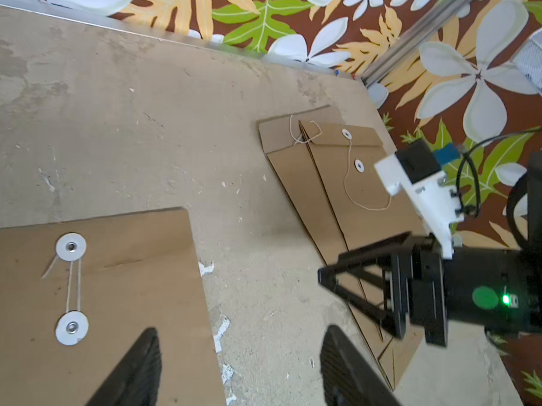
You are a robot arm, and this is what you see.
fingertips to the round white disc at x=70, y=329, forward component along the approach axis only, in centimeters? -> 10.8 centimeters
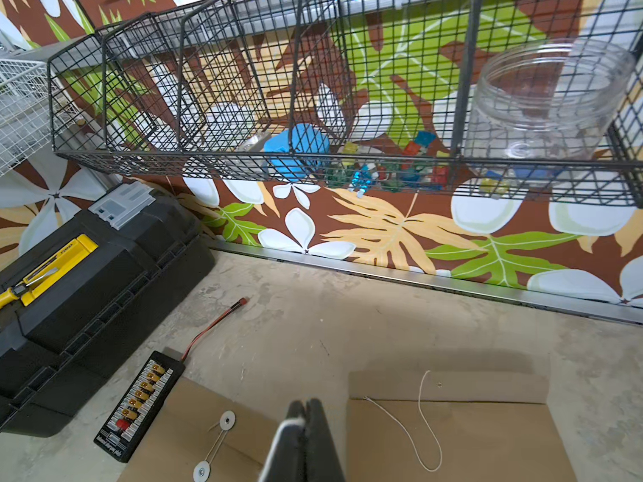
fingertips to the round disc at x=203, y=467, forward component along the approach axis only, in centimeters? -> 16.5 centimeters
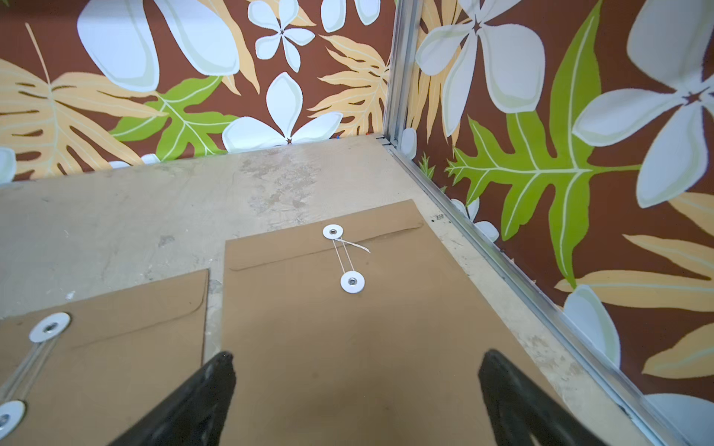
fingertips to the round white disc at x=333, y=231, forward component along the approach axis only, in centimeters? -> 20.7 centimeters
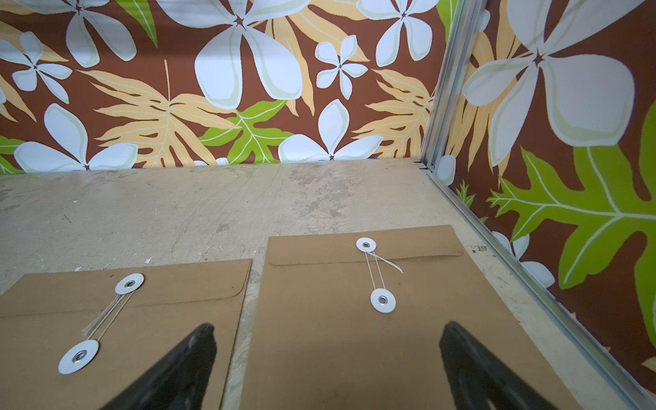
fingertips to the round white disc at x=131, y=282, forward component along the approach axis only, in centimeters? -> 11.5 centimeters
